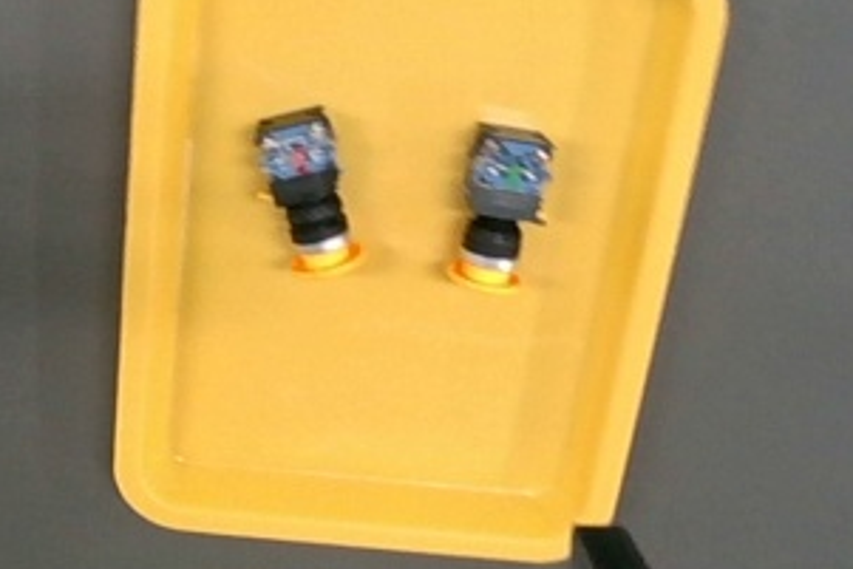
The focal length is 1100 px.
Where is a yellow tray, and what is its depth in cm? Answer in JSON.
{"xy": [383, 403], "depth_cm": 58.8}
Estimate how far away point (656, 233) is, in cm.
52.8
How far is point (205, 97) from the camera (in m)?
0.535
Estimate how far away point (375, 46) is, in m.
0.527
